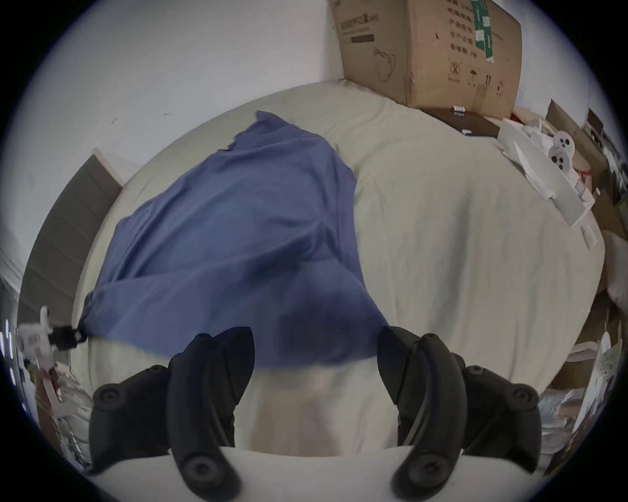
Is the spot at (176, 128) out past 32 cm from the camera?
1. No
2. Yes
2.
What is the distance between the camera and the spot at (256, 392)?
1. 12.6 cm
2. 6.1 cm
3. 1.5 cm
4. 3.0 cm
1.
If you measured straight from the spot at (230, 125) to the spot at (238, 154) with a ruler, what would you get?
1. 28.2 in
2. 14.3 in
2.
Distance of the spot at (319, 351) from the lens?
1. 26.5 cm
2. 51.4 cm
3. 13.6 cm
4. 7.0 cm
3.
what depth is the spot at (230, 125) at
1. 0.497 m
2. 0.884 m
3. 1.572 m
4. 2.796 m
1.
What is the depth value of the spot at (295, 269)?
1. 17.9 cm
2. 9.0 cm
1.
